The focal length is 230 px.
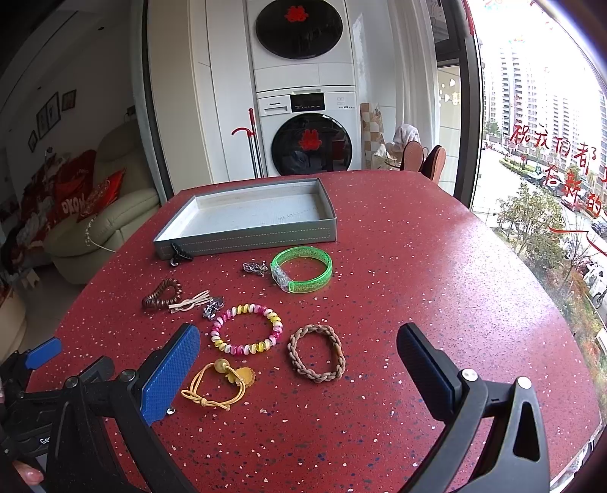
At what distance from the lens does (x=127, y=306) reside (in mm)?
263

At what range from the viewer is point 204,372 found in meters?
0.185

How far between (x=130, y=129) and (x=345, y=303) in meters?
1.874

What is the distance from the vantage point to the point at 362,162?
1.403 meters

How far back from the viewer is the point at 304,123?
1.227 metres

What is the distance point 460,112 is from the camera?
3.337 ft

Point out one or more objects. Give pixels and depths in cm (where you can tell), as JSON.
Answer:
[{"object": "yellow cord tie", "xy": [216, 385]}, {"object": "small silver charm", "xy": [255, 267], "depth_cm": 29.9}, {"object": "grey tray", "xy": [243, 228]}, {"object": "green bangle", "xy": [302, 269]}, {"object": "red counter", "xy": [417, 266], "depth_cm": 27.7}, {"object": "braided band", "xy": [317, 353]}]

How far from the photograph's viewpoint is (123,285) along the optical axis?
307 mm

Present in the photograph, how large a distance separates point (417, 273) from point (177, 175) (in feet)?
4.246

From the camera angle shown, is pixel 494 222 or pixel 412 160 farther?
pixel 494 222

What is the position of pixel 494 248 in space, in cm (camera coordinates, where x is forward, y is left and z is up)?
(28.1, -32.5, 1.7)

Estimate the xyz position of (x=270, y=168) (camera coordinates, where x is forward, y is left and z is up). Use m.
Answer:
(1.408, 0.171, 0.576)

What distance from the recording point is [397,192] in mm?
489

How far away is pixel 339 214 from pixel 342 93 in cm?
115.4

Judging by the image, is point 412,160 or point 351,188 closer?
point 351,188

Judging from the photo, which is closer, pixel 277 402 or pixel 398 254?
pixel 277 402

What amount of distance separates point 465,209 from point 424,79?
38.95 inches

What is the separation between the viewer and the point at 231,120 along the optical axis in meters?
1.231
